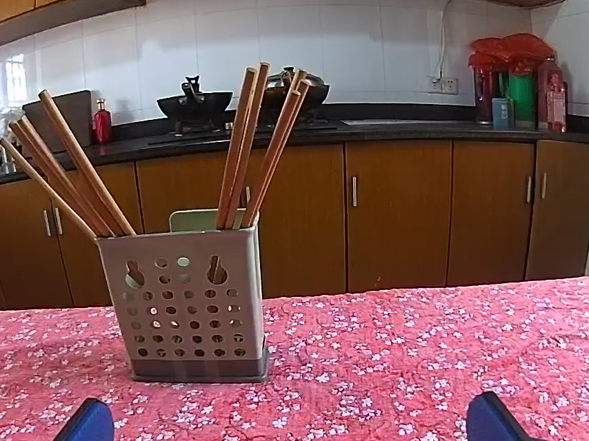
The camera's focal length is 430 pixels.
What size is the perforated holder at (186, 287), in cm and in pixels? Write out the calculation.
Real size: about 15.3 cm
Edges: (176, 212), (189, 381)
Apparent size = sqrt((189 - 176)^2 + (381 - 212)^2) = 169 px
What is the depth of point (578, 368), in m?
0.340
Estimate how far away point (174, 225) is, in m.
0.371
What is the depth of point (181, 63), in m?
1.803
